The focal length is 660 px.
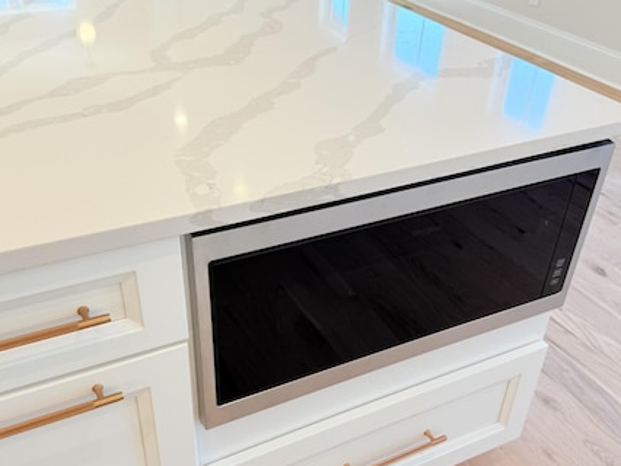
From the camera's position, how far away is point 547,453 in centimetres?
157

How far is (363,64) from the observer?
3.98ft

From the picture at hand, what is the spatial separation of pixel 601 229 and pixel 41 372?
2.23 meters

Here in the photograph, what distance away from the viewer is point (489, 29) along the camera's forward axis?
4500mm

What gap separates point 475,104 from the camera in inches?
42.7

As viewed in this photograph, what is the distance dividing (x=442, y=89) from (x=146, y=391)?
0.68 m

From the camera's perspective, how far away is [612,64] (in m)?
3.75

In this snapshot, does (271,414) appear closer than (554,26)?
Yes

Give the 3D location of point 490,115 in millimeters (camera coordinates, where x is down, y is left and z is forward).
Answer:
(-184, -284, 1048)

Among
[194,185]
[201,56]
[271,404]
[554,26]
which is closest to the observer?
[194,185]

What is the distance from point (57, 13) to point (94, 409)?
0.92 m

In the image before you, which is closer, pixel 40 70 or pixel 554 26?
pixel 40 70

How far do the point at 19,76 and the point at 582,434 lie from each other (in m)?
1.48

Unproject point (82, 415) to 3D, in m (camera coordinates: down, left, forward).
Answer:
(0.24, 0.30, 0.86)

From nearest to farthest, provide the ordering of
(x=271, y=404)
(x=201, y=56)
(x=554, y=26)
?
1. (x=271, y=404)
2. (x=201, y=56)
3. (x=554, y=26)

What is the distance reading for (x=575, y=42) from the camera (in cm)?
394

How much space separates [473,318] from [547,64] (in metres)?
3.31

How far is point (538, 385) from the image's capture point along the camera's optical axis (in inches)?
69.9

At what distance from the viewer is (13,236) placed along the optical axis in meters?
0.70

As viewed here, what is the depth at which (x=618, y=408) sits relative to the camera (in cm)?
170

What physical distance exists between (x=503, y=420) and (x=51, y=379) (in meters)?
0.96

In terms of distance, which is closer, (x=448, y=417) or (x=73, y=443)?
(x=73, y=443)

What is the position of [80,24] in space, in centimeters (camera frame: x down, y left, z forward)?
(-42, 46, 136)
